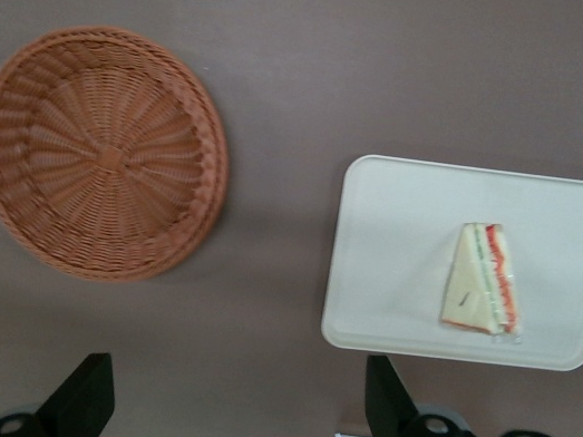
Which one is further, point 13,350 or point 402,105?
point 13,350

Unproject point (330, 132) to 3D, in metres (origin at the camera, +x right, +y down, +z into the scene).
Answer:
(0.048, -0.108, 0.546)

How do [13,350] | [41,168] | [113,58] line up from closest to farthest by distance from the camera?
1. [113,58]
2. [41,168]
3. [13,350]

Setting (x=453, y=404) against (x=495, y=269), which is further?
(x=453, y=404)

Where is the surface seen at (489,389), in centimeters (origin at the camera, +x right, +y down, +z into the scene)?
(28.6, 24.8, 63.1)

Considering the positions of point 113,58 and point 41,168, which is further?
point 41,168

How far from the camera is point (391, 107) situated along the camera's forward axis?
21.35 inches

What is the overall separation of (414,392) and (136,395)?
0.402 m

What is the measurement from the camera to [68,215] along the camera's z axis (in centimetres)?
54.3

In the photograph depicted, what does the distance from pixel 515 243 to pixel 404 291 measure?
6.29 inches

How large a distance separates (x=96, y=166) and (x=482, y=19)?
502 millimetres

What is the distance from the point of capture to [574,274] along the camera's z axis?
597 millimetres

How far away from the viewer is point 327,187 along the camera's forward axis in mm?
561

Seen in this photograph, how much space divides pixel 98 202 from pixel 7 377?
1.002 feet

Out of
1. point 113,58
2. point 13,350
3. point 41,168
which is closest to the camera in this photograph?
point 113,58

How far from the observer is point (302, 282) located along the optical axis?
58.7cm

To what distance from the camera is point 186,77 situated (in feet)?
1.547

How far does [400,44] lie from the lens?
0.527 metres

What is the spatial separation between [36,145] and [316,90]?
13.97 inches

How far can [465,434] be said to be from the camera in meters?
0.104

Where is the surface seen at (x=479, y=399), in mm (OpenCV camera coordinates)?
(273, 264, 634)

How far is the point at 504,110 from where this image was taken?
0.548 meters

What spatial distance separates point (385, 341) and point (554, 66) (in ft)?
1.350
